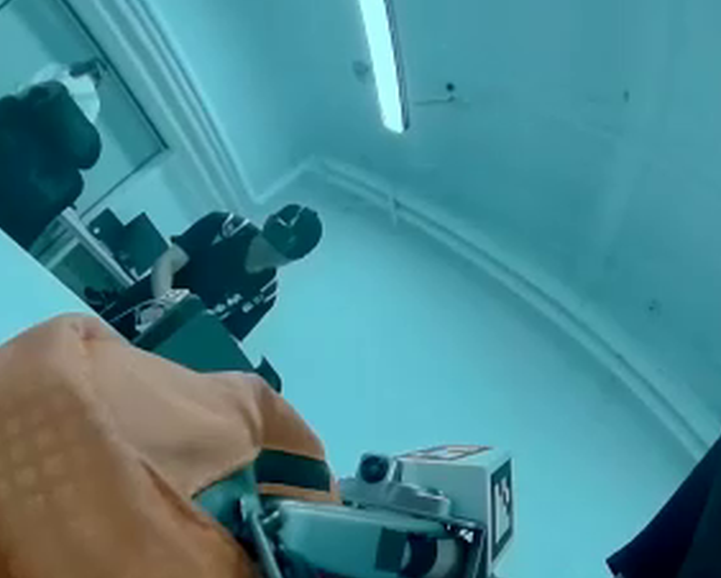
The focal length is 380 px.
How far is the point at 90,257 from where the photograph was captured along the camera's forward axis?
2586 millimetres

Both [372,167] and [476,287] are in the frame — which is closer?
[476,287]

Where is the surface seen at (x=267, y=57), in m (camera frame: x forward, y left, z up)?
(2.989, 0.598, 1.862)

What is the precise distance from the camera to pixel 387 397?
8.111 feet

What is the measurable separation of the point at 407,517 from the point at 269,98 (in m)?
3.538

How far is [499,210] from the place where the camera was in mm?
3177

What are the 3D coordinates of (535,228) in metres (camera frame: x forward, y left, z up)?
(3.061, -1.288, 0.464)

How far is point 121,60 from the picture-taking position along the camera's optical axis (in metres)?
2.550

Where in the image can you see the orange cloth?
(52, 566)

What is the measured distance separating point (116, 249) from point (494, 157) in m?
2.988

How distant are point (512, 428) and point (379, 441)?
32.72 inches

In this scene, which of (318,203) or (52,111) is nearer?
(52,111)

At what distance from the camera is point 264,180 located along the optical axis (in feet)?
11.742

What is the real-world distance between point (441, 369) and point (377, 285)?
0.783 m

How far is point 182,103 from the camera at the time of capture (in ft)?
9.190

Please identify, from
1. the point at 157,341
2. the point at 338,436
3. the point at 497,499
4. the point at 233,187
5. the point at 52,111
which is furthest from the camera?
the point at 233,187

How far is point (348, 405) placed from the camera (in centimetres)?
242.7

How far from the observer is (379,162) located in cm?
356.9
